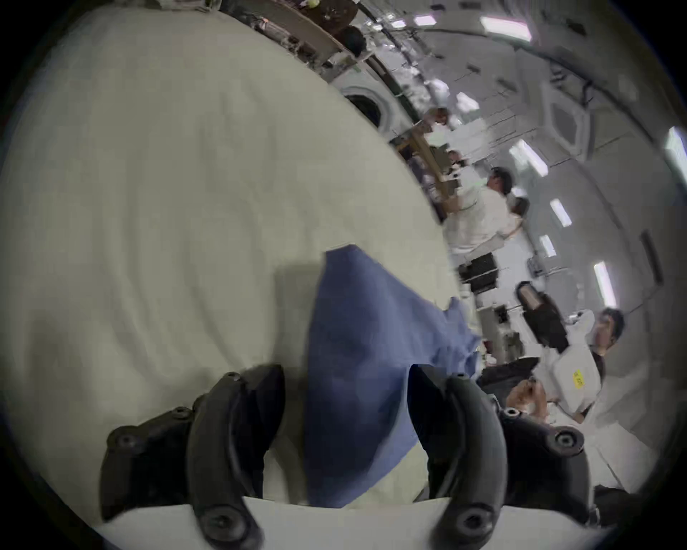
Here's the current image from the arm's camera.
Note to self: check how much farther the spot at pixel (x=413, y=186) is from the camera than the spot at pixel (x=200, y=195). (Unit: inches)
Answer:
approximately 28.2 inches
From the viewpoint of this shot, is the spot at pixel (x=427, y=286) under 9 inches away?
Answer:
no
Find the difference in distance from the camera, the spot at pixel (x=503, y=264) versus the spot at pixel (x=167, y=218). (Unit: inches)
Answer:
approximately 196.3 inches
Give me the depth of the spot at pixel (x=163, y=286). (Unit: inches)
Answer:
approximately 2.6 inches
